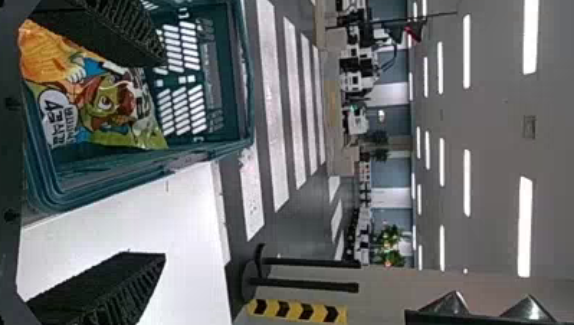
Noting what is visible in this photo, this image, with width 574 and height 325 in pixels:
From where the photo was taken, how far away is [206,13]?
0.409 metres

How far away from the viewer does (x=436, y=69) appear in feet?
27.471

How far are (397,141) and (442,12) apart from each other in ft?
19.340

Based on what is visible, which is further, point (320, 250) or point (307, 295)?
point (320, 250)

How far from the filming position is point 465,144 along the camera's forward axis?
5968mm

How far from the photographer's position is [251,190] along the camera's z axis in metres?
2.705

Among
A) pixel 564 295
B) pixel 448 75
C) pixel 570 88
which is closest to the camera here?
pixel 564 295

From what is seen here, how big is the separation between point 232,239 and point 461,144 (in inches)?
221.12

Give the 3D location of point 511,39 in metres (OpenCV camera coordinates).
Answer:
(2.752, -1.512, 3.807)

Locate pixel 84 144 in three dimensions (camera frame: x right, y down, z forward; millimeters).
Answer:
(-226, -20, 342)

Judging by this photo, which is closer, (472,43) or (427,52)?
(472,43)

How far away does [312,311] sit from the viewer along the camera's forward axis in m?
2.377

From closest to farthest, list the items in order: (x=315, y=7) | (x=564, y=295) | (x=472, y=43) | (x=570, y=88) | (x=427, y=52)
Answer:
(x=564, y=295)
(x=570, y=88)
(x=472, y=43)
(x=315, y=7)
(x=427, y=52)

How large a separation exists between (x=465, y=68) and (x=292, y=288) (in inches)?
204.50

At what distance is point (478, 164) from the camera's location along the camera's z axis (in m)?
5.198

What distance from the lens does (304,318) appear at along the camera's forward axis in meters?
2.364

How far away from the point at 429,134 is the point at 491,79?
546.3 cm

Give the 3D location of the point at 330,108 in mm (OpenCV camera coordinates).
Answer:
(952, -1196, 6914)

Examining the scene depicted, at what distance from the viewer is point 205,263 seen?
0.586 m

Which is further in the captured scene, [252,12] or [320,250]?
[320,250]

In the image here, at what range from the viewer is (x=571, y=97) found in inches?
106.60

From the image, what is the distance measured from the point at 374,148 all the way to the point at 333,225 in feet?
20.943

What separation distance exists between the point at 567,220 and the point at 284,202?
105.86 inches
